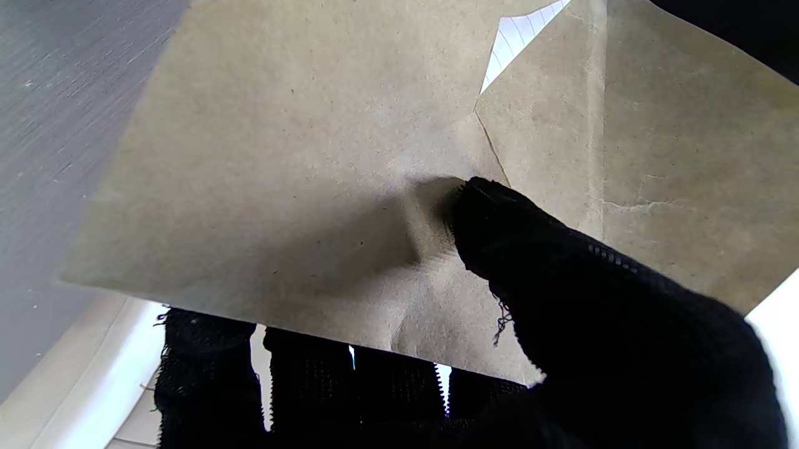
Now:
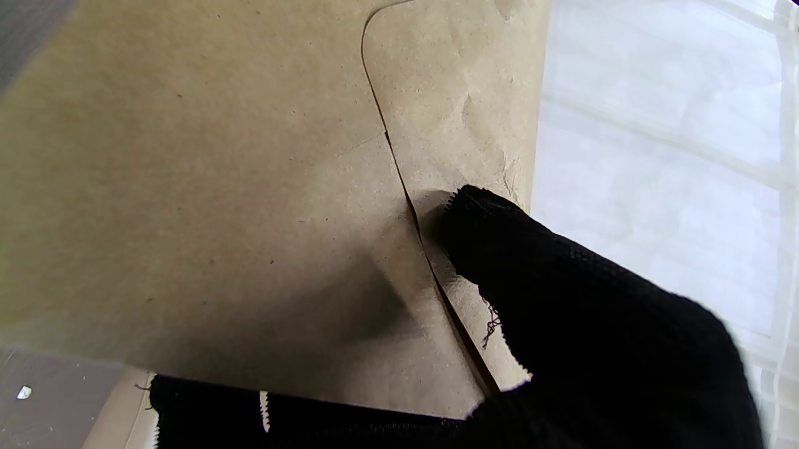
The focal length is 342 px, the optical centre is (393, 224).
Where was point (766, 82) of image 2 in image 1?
out of view
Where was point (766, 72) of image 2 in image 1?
out of view
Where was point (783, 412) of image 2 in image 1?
out of view
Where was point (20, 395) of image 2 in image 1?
out of view
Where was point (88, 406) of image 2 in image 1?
[34, 340]
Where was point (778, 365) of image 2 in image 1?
out of view
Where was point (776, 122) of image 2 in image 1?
out of view
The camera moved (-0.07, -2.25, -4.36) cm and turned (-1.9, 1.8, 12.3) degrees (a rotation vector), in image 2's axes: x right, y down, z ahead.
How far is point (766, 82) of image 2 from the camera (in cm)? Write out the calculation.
In image 1: out of view, so can't triangulate
Depth ≈ 76.7 cm
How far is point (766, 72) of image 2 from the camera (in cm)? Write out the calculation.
In image 1: out of view, so can't triangulate
Depth ≈ 77.8 cm
